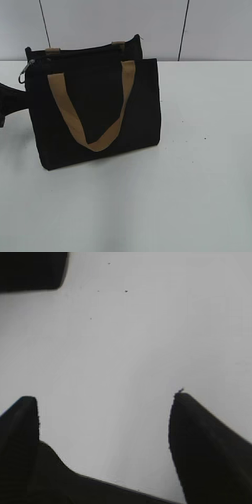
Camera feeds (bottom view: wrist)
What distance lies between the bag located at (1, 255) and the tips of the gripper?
~14.5 inches

